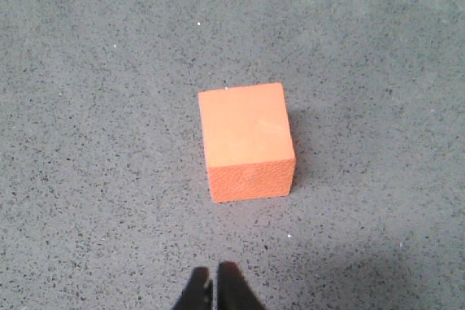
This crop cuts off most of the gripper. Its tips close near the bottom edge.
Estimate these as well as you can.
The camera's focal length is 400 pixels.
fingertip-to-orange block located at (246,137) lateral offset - right: 0.018 m
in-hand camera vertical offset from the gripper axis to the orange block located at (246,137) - up: 0.008 m
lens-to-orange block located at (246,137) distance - 0.264 m
